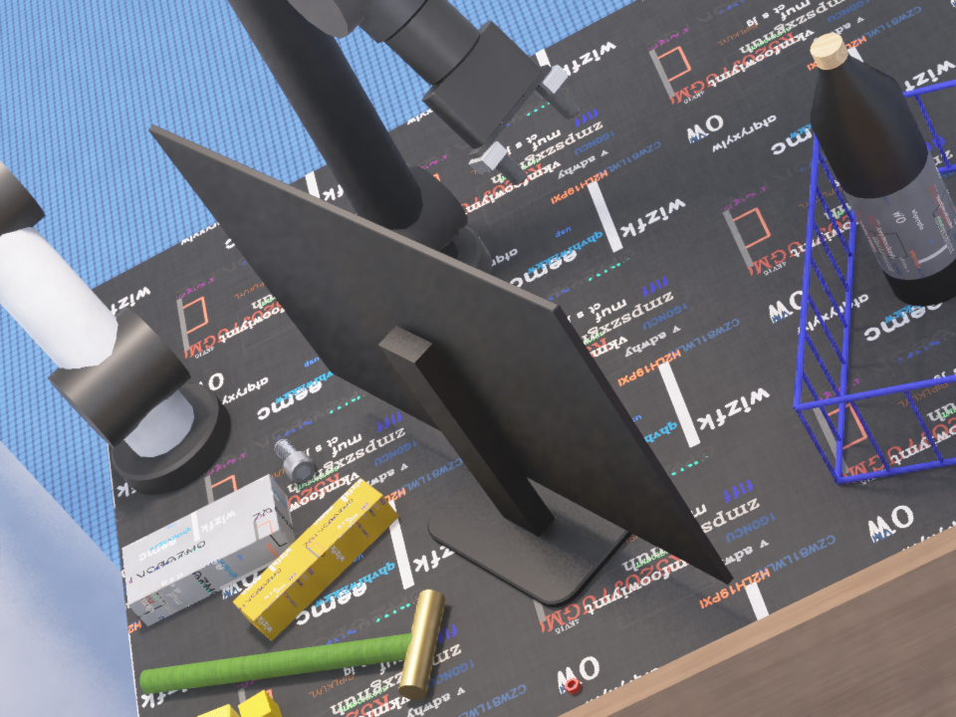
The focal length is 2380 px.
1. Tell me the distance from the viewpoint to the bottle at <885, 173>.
2.19 meters
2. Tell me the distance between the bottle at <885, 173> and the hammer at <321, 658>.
0.72 meters
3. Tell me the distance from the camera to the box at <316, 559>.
2.41 meters
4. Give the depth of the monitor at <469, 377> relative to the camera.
2.17 meters
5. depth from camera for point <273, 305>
2.78 meters
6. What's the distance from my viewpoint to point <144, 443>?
2.62 meters
